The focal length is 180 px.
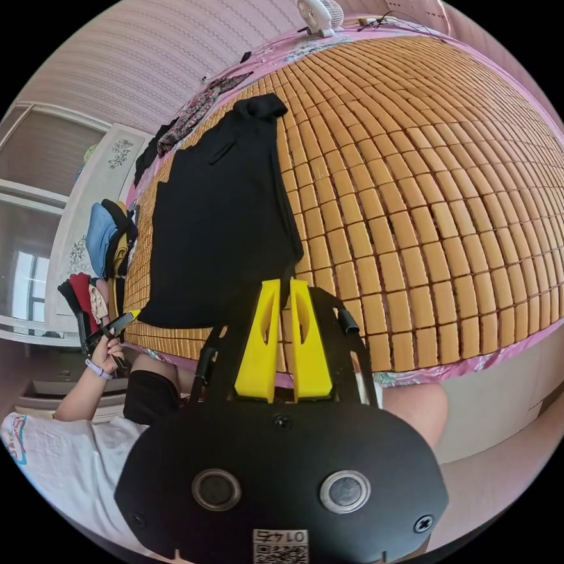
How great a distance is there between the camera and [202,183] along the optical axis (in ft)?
1.055

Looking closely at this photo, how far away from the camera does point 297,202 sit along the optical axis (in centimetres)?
20.9

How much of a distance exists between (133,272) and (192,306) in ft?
1.660

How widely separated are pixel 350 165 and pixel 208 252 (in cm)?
24.3

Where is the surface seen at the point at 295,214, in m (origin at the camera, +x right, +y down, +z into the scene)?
(0.016, -0.082, 0.209)

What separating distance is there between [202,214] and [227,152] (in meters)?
0.141

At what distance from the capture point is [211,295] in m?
0.263

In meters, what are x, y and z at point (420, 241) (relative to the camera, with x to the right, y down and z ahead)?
(0.129, -0.037, 0.134)

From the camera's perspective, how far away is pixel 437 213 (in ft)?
0.411

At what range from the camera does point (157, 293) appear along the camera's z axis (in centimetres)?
37.4

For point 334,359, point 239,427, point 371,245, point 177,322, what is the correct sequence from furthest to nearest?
point 177,322
point 371,245
point 334,359
point 239,427

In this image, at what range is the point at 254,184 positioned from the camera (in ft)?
0.813

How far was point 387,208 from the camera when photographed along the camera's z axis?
6.01 inches

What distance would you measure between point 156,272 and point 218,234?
257mm

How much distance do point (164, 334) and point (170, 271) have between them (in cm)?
14.6

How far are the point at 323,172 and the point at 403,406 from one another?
0.276 metres

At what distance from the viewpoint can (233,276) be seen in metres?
0.243

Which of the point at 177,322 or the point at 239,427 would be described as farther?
the point at 177,322

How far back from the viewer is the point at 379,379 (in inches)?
6.05

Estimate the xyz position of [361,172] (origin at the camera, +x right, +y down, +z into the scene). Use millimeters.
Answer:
(90, -123, 169)

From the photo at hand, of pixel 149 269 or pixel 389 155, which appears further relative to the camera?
pixel 149 269

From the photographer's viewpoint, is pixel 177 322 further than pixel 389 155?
Yes

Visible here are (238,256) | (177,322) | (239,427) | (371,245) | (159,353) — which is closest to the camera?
(239,427)
